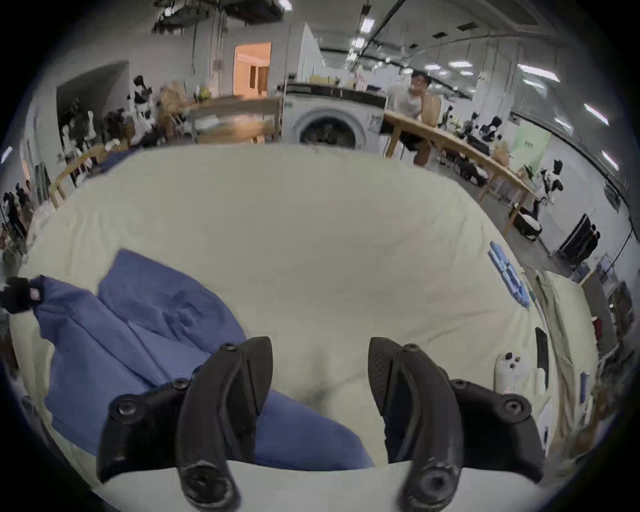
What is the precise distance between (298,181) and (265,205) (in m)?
0.129

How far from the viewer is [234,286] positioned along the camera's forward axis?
229 millimetres

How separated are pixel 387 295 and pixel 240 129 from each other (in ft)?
5.756

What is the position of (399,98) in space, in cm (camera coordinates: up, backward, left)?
(158.0, -135.1, -80.0)

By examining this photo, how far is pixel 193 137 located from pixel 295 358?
1.864 m

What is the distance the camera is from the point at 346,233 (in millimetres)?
326

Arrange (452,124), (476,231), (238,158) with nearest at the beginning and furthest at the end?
1. (476,231)
2. (238,158)
3. (452,124)

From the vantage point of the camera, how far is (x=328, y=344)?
0.198m

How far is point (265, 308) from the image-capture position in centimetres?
21.6

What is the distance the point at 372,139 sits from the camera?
975 millimetres

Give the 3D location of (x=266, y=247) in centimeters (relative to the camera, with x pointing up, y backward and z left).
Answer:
(1.3, -28.0, 8.2)

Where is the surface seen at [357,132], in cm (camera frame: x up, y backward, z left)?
(73.1, -95.6, -22.0)

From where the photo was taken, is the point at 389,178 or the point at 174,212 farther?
the point at 389,178

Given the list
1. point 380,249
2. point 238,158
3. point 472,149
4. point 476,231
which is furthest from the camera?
point 472,149

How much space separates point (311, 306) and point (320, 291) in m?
0.025

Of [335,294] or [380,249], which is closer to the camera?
[335,294]

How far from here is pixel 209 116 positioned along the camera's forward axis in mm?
962

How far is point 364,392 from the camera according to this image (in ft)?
0.540

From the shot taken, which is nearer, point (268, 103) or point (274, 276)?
point (274, 276)

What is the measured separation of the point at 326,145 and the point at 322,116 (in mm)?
195

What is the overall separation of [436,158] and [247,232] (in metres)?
4.576

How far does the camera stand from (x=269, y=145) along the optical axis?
0.647 m

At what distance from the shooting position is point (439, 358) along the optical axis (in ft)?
0.634
